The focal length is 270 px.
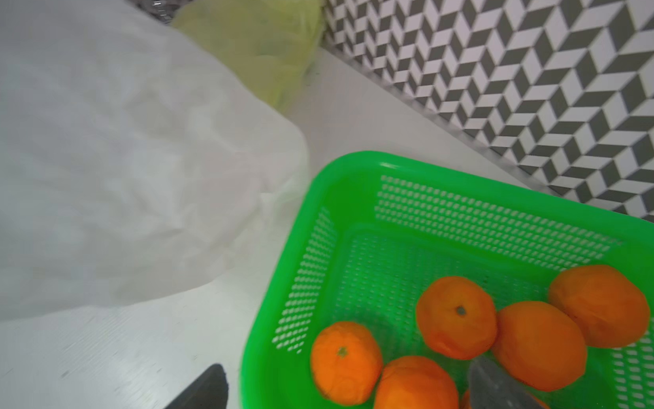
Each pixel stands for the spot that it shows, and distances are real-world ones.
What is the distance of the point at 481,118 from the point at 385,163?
0.20 meters

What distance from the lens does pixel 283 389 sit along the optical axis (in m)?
0.22

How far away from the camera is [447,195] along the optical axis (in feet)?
0.89

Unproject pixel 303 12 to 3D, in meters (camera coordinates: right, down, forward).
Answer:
(-0.041, -0.312, 0.488)

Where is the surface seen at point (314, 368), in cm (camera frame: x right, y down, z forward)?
(-1.2, 15.3, 25.5)

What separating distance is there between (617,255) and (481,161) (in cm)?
20.2

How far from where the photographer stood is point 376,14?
415 mm

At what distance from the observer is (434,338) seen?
0.25 metres

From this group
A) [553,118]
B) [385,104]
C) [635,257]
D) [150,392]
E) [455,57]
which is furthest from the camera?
[385,104]

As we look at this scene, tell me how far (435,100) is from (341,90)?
16.3 cm

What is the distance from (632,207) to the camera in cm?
30.0

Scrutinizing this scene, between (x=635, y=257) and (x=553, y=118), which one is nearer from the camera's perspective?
(x=635, y=257)

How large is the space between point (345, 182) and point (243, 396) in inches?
7.90

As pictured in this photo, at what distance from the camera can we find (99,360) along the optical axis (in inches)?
11.21

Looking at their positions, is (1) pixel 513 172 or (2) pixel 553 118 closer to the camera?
(2) pixel 553 118

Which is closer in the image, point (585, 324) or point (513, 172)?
point (585, 324)

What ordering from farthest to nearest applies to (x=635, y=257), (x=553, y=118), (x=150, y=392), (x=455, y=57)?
(x=455, y=57)
(x=553, y=118)
(x=150, y=392)
(x=635, y=257)

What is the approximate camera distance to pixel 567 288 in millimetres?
257

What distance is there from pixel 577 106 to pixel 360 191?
248 millimetres

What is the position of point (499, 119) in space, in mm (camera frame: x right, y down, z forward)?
(231, -105, 362)

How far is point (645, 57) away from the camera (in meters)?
0.24

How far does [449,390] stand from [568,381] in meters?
0.11

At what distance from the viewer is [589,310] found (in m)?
0.24
